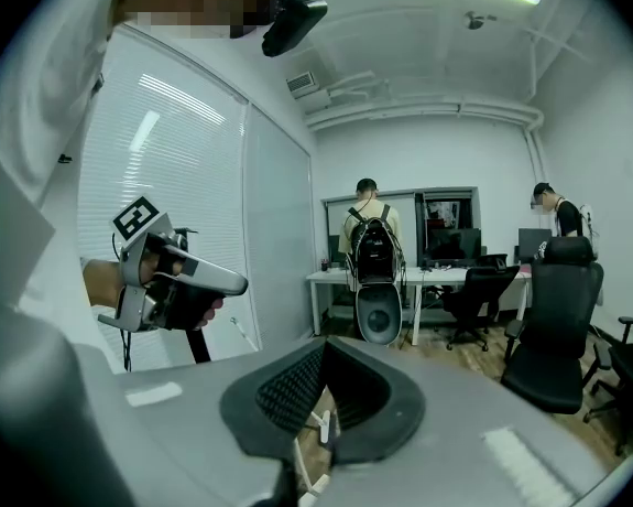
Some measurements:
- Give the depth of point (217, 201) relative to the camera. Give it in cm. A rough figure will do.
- 97 centimeters
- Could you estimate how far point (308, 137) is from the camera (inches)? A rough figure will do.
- 86 inches
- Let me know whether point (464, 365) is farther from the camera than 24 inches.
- Yes
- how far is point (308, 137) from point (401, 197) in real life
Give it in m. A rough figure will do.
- 1.62 meters
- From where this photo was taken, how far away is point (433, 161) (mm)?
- 1826 millimeters
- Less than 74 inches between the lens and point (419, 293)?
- Yes
